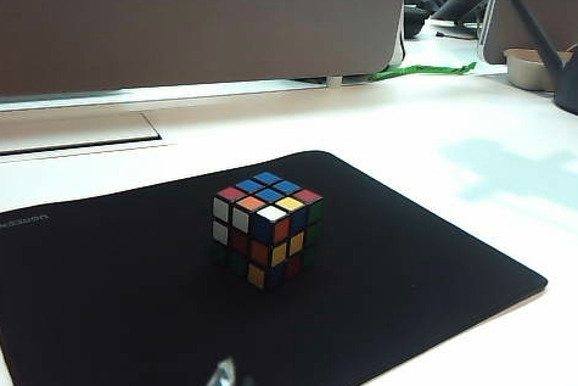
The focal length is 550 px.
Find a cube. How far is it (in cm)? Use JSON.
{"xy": [265, 214], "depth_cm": 36.9}
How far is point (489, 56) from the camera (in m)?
0.983
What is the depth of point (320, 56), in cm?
82.7
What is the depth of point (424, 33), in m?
1.327
